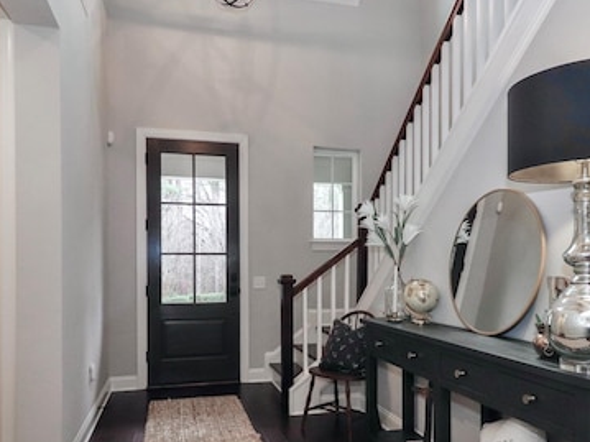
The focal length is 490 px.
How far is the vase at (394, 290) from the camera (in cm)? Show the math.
Edges: (393, 267), (400, 322)
Real span ≈ 34.5 cm
Apparent span = sqrt((400 - 393)^2 + (322 - 267)^2) = 55 px
Depth = focal length * real span / apparent span = 490 * 34.5 / 55 = 307.4 cm
